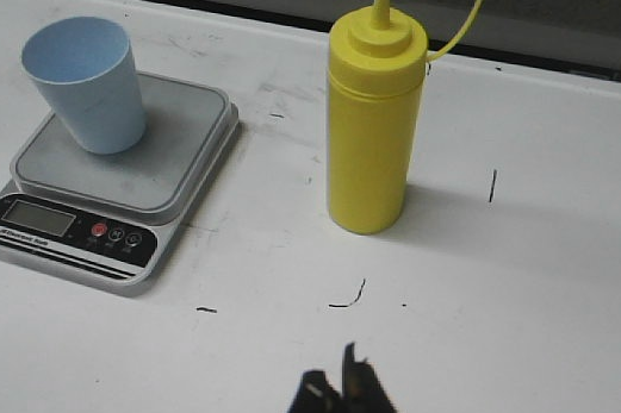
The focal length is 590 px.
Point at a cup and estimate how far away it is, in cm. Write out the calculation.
Pixel: (76, 58)
Edge pixels: (53, 110), (132, 56)
Size in the image = √((132 − 53)² + (110 − 56)²) = 96 px
Real size ≈ 6.9 cm
Depth = focal length × real size ÷ size in the image = 590 × 6.9 ÷ 96 = 42.4 cm
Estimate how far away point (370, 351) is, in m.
0.420
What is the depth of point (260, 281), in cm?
45.2
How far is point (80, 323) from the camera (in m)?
0.431
